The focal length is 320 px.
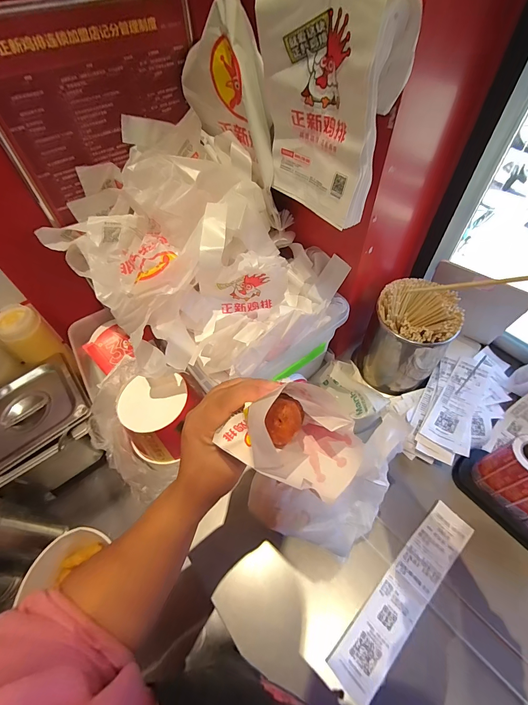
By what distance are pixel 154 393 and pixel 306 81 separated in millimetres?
421

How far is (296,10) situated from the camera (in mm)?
281

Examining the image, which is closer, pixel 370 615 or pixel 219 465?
pixel 219 465

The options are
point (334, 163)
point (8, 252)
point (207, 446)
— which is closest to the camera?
point (207, 446)

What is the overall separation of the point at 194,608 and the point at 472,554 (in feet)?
1.332

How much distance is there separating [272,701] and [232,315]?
0.393 meters

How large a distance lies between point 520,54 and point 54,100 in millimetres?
567

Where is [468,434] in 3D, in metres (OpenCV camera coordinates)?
(0.322, 0.128, 0.514)

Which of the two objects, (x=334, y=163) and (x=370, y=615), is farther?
(x=370, y=615)

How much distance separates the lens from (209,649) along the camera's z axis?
46.5 cm

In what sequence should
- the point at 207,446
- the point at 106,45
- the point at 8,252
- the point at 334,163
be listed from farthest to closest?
1. the point at 8,252
2. the point at 106,45
3. the point at 334,163
4. the point at 207,446

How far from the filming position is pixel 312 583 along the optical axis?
1.488ft

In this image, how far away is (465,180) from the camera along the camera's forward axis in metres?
0.463

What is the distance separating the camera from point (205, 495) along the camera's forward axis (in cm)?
28.7

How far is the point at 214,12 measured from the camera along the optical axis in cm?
36.0

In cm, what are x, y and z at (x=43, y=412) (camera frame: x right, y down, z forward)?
(-36.0, 9.7, 53.1)

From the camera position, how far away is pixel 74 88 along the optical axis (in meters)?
0.406

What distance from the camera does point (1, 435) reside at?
518mm

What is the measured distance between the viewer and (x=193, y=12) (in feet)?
1.396

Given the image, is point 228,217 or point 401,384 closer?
point 228,217

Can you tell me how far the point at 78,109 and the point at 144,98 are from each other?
9.5 centimetres

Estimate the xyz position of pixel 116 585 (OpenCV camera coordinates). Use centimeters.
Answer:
(-12.9, 20.2, 29.1)
